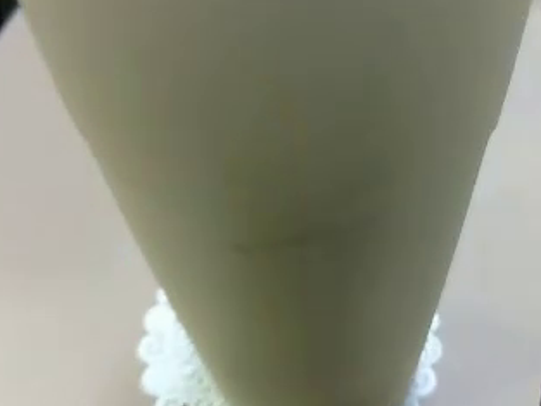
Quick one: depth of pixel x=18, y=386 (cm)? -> 19.8 centimetres
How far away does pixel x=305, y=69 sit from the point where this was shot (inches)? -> 2.6 inches
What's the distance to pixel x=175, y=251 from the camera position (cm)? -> 10.3 centimetres
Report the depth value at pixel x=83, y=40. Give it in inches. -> 2.8 inches
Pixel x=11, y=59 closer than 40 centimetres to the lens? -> Yes
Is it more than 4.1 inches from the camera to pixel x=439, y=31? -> No
